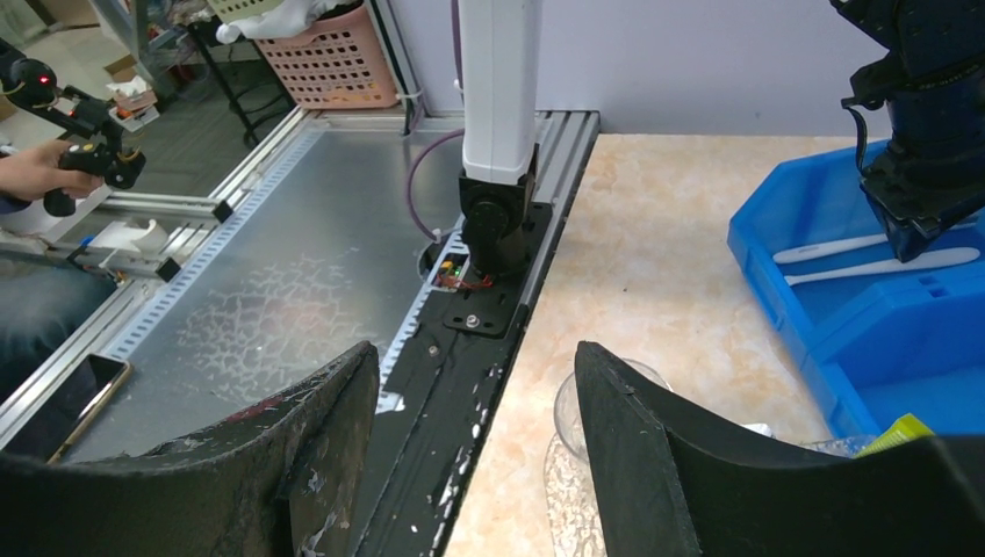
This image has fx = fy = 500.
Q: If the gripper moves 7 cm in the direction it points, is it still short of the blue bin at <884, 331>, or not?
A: yes
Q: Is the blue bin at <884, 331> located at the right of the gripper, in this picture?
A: yes
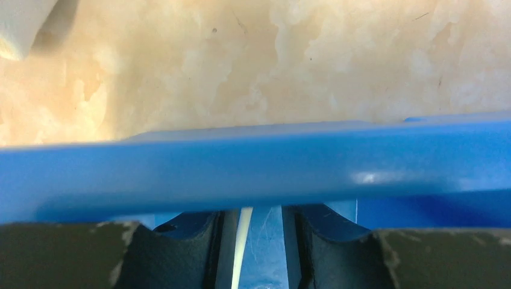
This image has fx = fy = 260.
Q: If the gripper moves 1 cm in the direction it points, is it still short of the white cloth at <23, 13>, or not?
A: yes
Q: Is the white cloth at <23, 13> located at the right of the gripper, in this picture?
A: no
